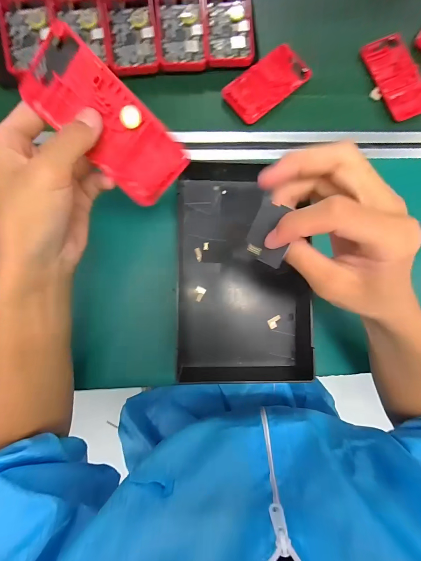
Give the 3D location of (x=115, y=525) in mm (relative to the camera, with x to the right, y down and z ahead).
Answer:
(-70, 183, 197)

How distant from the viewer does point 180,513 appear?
0.723 feet

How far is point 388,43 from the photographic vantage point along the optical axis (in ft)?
1.25

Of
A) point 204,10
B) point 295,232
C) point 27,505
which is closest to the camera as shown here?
point 295,232

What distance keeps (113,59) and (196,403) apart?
0.49 metres

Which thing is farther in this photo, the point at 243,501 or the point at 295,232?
the point at 243,501

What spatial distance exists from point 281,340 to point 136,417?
277 mm

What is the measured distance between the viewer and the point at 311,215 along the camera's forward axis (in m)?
0.16

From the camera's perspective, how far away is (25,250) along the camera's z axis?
199 mm

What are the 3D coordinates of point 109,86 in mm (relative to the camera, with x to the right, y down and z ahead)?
(-75, -143, 196)

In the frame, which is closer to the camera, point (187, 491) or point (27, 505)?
point (27, 505)

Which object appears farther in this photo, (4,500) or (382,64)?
(382,64)

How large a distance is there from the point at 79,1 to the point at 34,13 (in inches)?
2.34

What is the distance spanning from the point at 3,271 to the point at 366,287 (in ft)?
0.86

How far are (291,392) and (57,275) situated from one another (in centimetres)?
36.2

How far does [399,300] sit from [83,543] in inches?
11.24

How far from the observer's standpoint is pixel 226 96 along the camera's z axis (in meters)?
0.36

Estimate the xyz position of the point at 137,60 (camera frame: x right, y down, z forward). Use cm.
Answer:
(-9.5, -28.9, 34.8)

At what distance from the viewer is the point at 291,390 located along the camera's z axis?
41.0 cm

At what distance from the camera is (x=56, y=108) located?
20.2 centimetres

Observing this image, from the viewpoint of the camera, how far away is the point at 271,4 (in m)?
0.42

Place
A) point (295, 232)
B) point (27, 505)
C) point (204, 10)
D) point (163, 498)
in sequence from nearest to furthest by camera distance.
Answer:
point (295, 232), point (27, 505), point (163, 498), point (204, 10)

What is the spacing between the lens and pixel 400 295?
204mm
